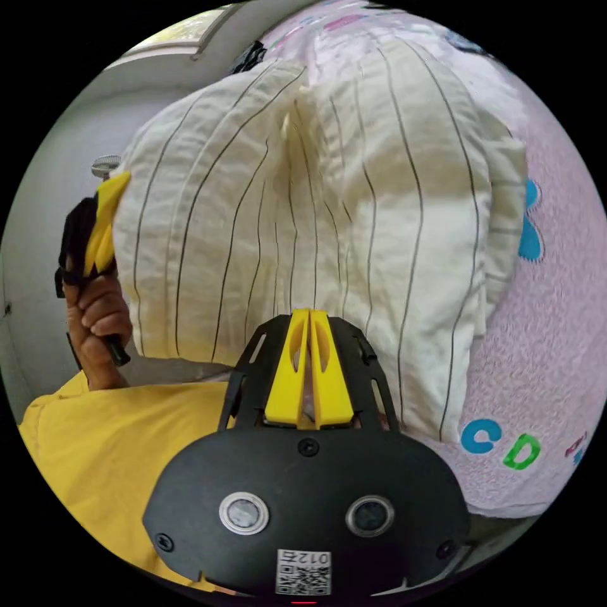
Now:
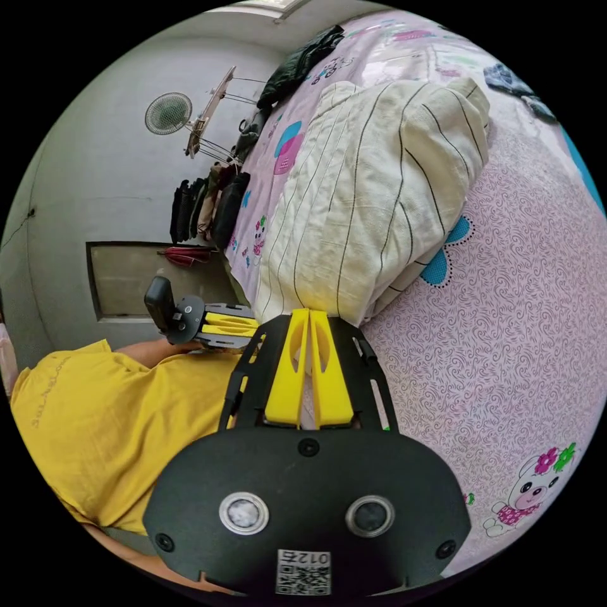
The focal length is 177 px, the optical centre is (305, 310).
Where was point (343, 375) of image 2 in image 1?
on the gripper
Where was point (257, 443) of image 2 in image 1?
on the gripper
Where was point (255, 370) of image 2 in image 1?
on the gripper
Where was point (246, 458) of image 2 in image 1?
on the gripper
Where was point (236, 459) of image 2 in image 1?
on the gripper
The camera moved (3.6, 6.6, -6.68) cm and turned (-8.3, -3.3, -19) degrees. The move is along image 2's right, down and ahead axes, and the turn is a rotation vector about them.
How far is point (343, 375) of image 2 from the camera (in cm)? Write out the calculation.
Same point in image 1: it moves with the camera, so can't triangulate
Estimated depth ≈ 7.4 cm
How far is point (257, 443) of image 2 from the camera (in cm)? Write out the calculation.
Same point in image 1: it moves with the camera, so can't triangulate
Estimated depth ≈ 4.4 cm
